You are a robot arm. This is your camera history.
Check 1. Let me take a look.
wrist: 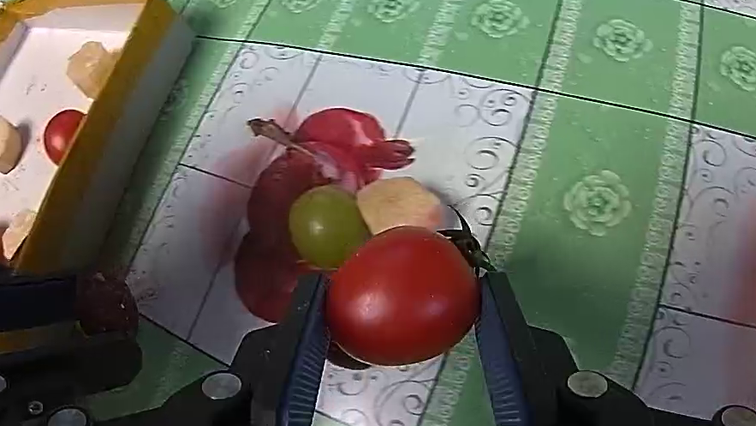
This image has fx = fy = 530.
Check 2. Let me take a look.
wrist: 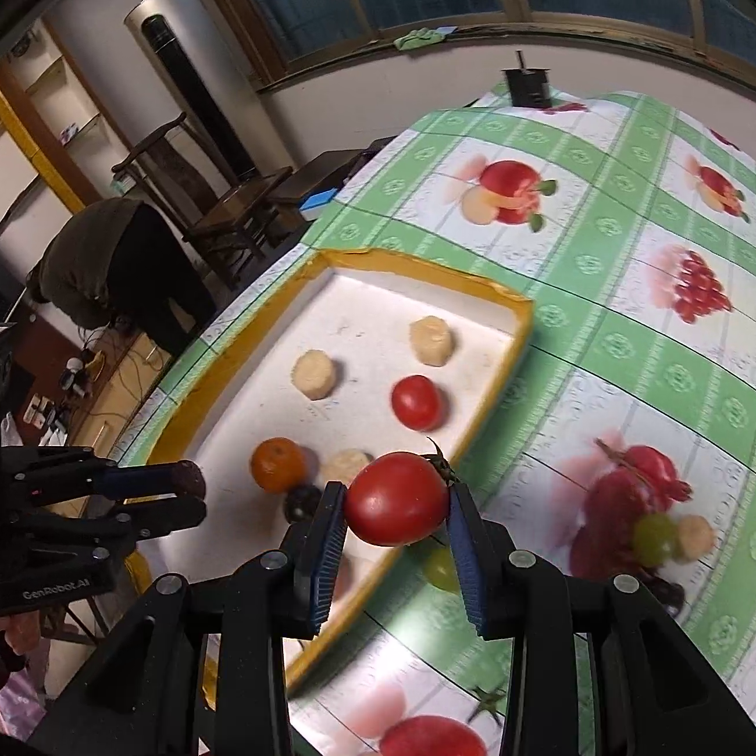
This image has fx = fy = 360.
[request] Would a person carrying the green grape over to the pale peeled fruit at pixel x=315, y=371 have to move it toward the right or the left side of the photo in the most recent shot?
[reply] left
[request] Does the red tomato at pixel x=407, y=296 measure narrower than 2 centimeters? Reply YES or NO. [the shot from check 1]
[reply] NO
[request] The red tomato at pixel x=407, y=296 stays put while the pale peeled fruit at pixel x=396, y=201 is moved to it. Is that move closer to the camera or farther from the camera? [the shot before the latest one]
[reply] closer
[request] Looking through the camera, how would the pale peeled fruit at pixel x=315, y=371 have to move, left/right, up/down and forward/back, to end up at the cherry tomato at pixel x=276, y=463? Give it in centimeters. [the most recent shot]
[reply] left: 1.6 centimeters, down: 5.6 centimeters, back: 3.8 centimeters
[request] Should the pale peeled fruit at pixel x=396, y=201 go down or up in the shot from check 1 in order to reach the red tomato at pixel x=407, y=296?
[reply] down
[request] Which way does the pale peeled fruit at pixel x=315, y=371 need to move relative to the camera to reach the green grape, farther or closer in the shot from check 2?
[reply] closer
